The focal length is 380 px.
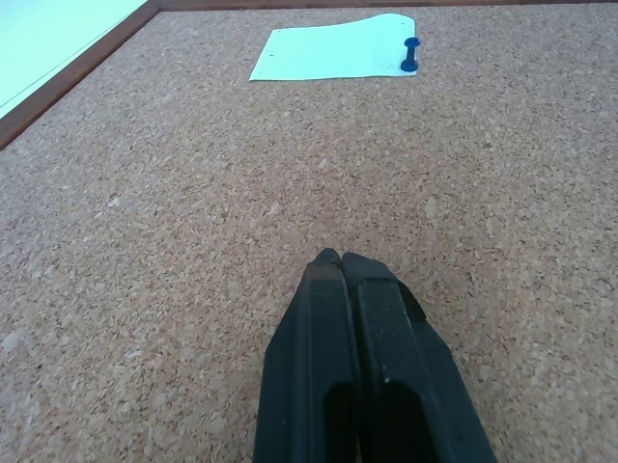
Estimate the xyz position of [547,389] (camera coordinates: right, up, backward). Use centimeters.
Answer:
(5.2, -3.4, -8.2)

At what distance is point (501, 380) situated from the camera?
84mm

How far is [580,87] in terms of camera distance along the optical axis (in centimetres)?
14.2

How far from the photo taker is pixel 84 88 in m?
0.20

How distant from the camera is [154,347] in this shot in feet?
0.33

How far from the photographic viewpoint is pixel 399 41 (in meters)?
0.18

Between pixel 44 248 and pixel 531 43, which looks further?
pixel 531 43

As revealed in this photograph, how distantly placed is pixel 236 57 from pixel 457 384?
0.611 feet

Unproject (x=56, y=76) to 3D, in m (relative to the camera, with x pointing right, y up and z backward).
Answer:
(-0.139, 0.088, -0.205)

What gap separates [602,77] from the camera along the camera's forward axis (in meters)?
0.14

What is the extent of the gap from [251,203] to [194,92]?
0.08 m

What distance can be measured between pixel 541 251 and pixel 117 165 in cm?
15.3

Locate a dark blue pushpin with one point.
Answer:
(412, 54)

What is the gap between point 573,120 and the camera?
0.431 feet

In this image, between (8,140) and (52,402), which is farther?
(8,140)

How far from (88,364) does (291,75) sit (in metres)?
0.14

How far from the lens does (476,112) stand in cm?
14.1

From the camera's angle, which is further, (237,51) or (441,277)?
(237,51)
